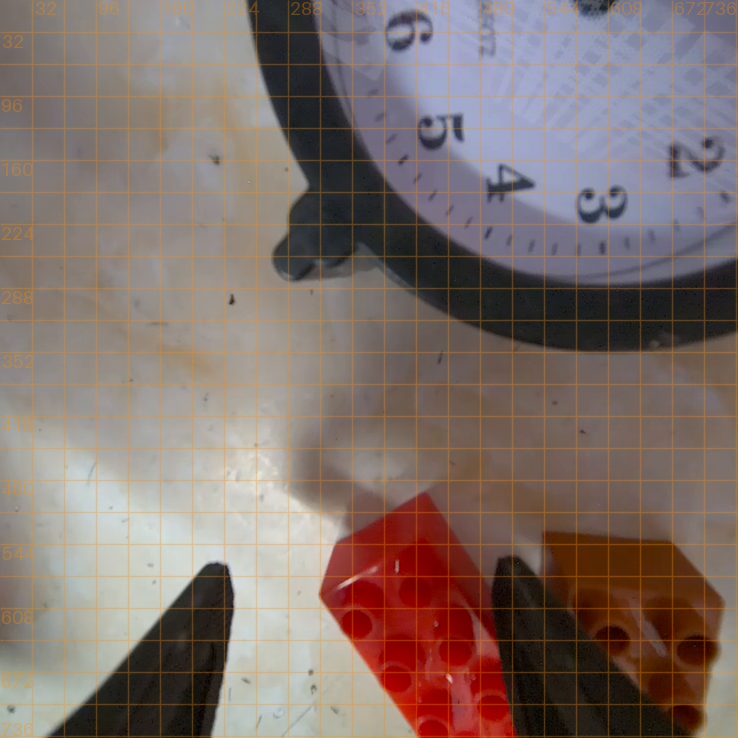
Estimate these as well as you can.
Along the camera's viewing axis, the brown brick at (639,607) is 0.089 meters out.
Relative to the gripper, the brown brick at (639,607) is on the right.
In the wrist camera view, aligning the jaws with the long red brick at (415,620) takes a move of 0.014 meters right and 0.008 meters down.
